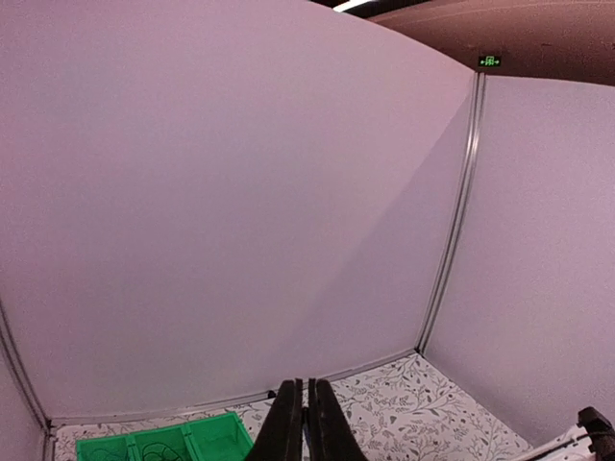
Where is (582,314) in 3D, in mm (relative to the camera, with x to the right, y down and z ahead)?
(684, 217, 583)

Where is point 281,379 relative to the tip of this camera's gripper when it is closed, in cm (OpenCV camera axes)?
(-6.4, 37.0, 73.8)

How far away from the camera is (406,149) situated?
2.548 ft

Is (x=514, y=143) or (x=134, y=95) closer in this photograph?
(x=134, y=95)

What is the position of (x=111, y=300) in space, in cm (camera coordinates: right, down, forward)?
(-38.1, 14.6, 56.2)

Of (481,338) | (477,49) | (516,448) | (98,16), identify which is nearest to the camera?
(98,16)

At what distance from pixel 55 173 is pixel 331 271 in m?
0.631

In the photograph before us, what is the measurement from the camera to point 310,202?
0.699 m

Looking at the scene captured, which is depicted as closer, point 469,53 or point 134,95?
point 134,95

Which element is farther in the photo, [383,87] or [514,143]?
[514,143]

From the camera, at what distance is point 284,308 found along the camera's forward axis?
758mm

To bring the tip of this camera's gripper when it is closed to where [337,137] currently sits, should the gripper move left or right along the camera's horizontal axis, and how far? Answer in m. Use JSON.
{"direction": "right", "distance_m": 0.071}

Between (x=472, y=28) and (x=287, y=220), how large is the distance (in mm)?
2980

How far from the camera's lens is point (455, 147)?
0.861 meters

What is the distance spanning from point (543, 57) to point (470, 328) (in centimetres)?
302.0

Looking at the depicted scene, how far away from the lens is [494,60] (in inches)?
109.15

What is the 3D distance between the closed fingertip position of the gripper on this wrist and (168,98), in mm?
545

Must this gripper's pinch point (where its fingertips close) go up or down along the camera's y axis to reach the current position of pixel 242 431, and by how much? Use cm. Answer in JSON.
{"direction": "down", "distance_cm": 37.8}

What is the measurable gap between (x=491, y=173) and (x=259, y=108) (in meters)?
0.678

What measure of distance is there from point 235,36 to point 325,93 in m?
0.215

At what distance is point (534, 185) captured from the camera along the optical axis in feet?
2.345

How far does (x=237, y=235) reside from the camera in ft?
2.123

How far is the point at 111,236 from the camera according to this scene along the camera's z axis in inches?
20.89

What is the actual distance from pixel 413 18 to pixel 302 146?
2876 millimetres

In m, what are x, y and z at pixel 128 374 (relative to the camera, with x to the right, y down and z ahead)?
(-0.401, 0.336, 0.621)

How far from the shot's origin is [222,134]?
0.570 m

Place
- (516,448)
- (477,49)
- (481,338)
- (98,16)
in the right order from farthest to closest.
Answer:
(477,49), (481,338), (516,448), (98,16)
